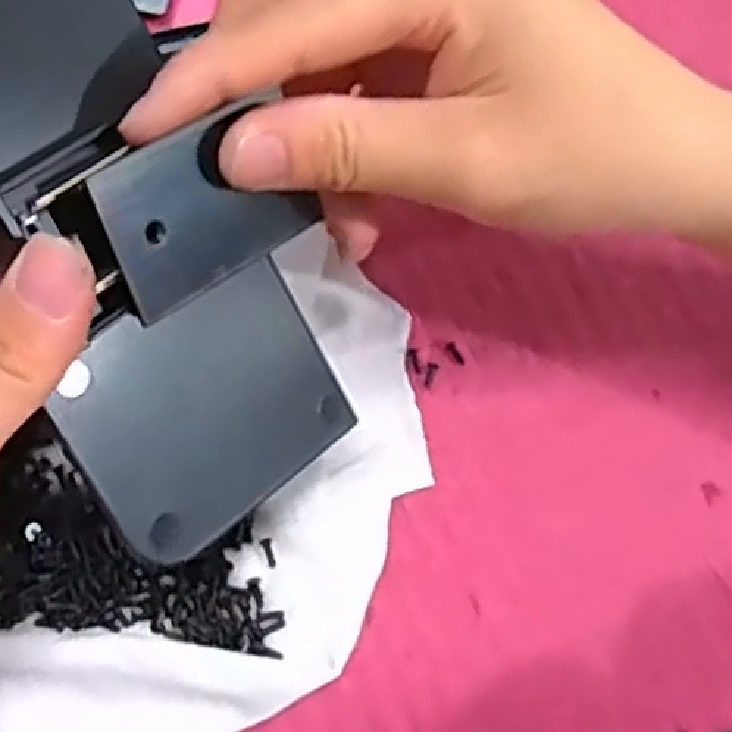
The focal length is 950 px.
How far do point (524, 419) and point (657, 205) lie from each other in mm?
108

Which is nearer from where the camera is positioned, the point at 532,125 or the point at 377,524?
the point at 532,125

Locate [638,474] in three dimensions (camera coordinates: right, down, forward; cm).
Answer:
(8.1, 3.1, 31.2)

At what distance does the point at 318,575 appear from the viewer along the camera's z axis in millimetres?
281

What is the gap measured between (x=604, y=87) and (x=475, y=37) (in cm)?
3.1

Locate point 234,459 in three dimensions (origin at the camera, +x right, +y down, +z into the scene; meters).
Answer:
(-0.033, 0.023, 0.238)

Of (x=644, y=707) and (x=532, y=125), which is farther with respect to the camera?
(x=644, y=707)

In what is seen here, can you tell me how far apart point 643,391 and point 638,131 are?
128 mm

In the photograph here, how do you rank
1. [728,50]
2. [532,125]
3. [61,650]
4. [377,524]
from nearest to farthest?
[532,125]
[61,650]
[377,524]
[728,50]

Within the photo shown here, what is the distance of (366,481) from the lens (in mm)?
294

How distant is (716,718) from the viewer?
296 millimetres

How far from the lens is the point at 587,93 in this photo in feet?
0.669

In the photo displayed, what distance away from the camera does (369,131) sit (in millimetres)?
205

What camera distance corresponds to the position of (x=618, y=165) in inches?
8.28

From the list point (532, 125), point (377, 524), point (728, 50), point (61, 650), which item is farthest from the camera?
point (728, 50)

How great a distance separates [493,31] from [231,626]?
6.80 inches

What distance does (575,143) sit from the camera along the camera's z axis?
8.12 inches

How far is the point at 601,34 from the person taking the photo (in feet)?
0.670

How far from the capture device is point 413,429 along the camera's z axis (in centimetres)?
30.2

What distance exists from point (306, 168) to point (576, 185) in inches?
2.30

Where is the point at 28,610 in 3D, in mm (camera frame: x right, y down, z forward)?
(-93, 67, 263)

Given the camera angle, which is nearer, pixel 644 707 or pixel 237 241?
pixel 237 241

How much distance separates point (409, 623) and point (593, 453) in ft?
0.253
